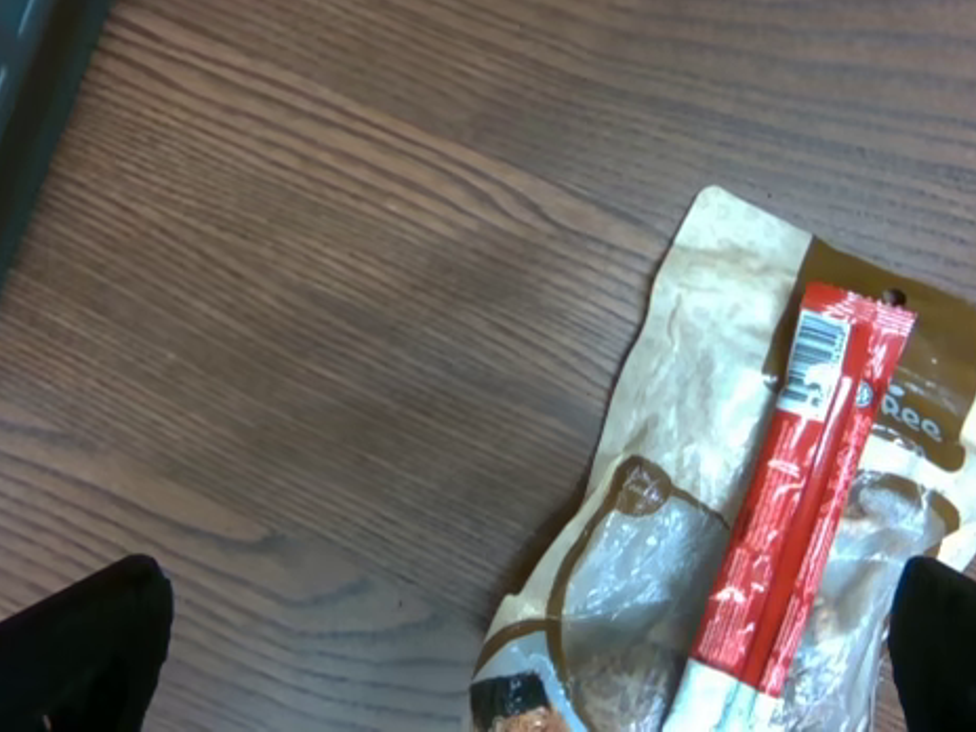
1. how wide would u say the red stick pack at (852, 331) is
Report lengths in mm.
approx. 28 mm
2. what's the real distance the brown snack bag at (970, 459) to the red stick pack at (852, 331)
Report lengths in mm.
approx. 62 mm
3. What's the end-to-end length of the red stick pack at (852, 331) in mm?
approx. 125 mm
